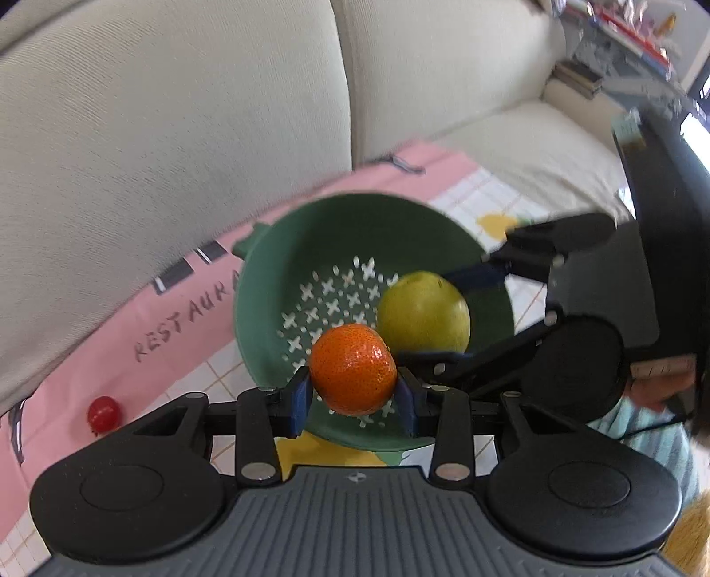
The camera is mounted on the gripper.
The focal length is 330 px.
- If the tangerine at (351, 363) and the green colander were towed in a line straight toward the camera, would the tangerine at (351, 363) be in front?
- Yes.
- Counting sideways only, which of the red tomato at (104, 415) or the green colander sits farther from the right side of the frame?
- The red tomato.
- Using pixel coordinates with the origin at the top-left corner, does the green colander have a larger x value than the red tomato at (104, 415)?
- Yes.
